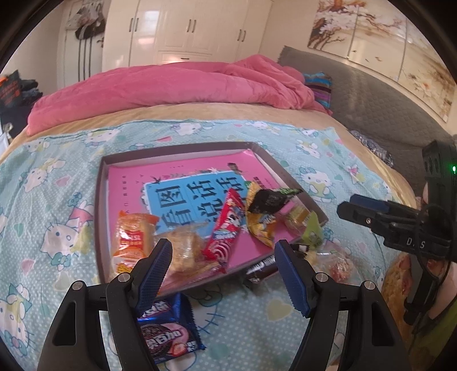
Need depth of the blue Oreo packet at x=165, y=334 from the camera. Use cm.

10.3

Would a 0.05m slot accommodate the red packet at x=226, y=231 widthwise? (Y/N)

Y

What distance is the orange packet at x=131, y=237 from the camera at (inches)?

6.2

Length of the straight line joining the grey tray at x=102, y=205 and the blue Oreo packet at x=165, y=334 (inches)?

6.8

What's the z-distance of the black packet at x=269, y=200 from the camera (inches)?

8.2

